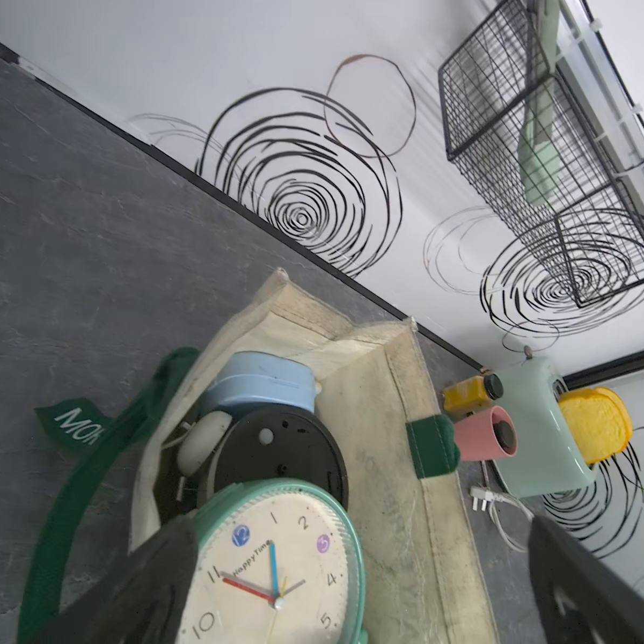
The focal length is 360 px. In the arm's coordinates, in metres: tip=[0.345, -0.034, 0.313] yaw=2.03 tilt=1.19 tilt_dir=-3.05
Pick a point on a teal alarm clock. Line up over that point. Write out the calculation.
Teal alarm clock: at (278, 584)
Where the gripper would land: (103, 562)
Offset right in the image ≈ 0.063 m
Offset up in the image ≈ -0.013 m
Image right, in the arm's axes = (cos(yaw), sin(yaw)) = (cos(2.03), sin(2.03)) = (-0.443, 0.896)
Image up, in the arm's axes = (-sin(yaw), cos(yaw)) = (-0.896, -0.443)
Move = offset right × image right + offset up × image up = 0.063 × (-0.443, 0.896) + (-0.013) × (-0.896, -0.443) = (-0.016, 0.062) m
Goal = tip + move = (0.345, -0.034) + (-0.016, 0.062) = (0.329, 0.028) m
Distance to move = √((-0.016)² + 0.062²) = 0.064 m
Lined up already (within 0.02 m)? 0.064 ≥ 0.02, so no
